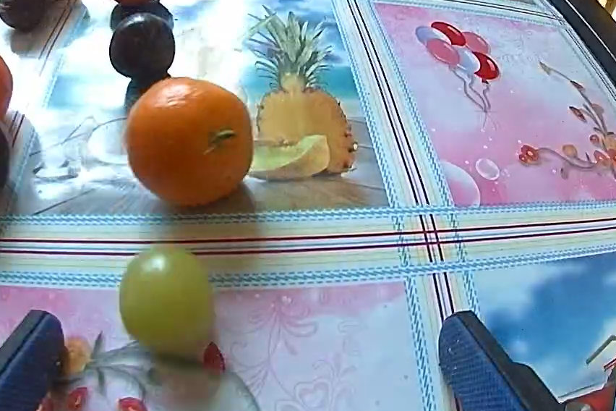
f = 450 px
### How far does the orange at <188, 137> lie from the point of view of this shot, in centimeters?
11.8 centimeters

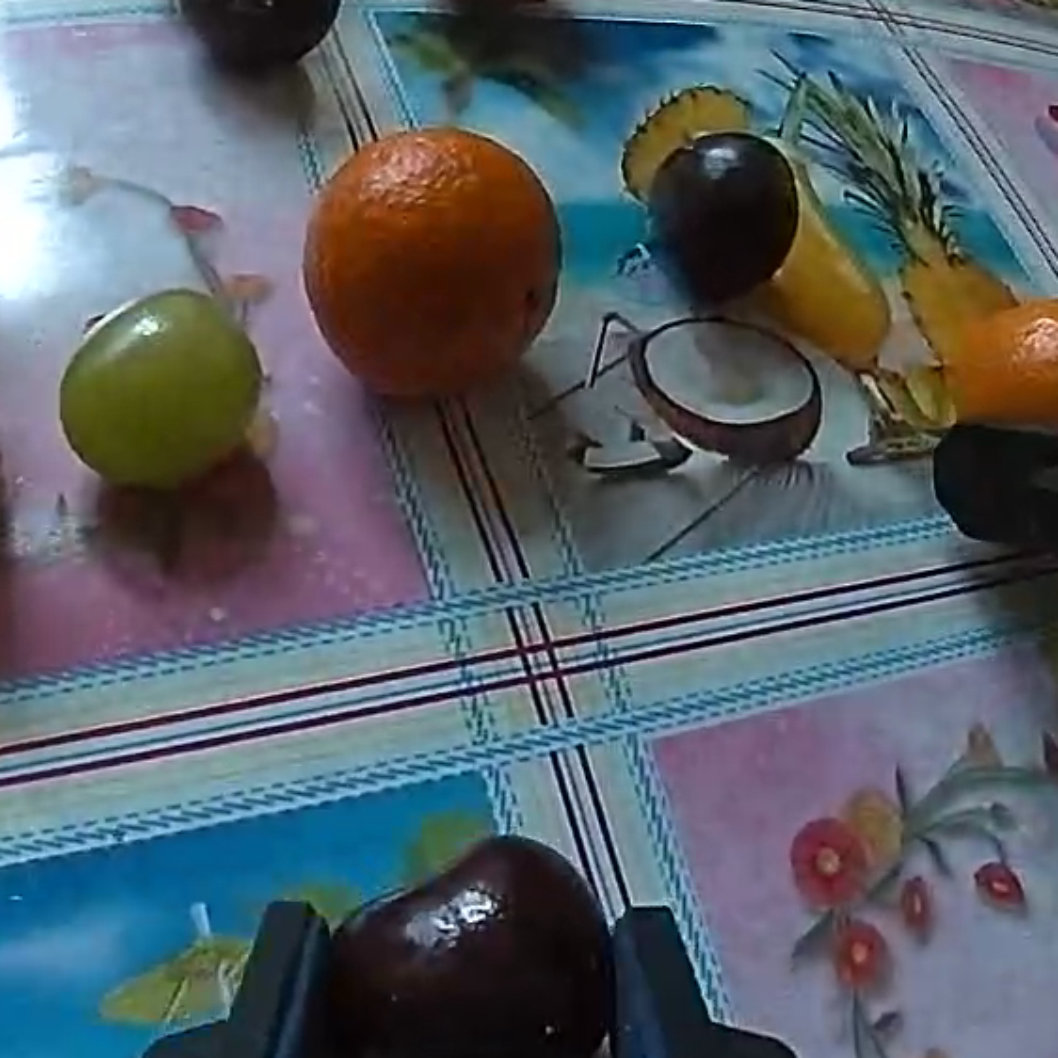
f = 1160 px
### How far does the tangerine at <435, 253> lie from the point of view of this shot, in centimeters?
14.0 centimeters

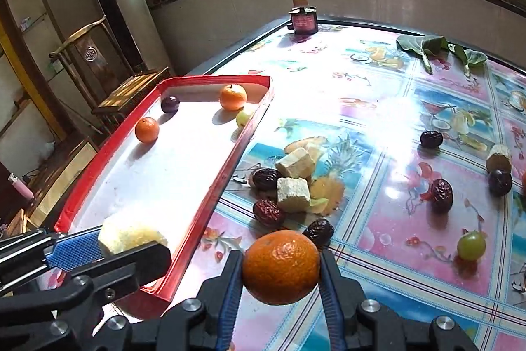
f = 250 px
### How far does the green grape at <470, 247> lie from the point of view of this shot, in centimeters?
15.1 centimeters

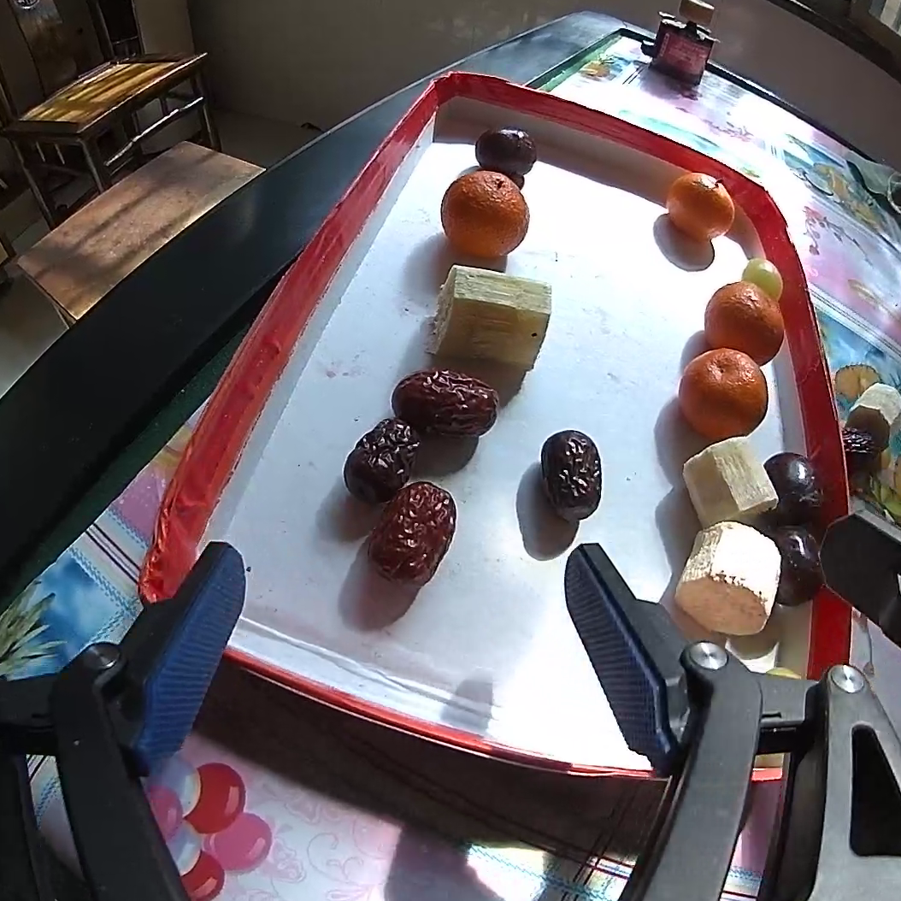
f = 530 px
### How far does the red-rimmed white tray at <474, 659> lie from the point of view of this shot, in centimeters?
13.5 centimeters

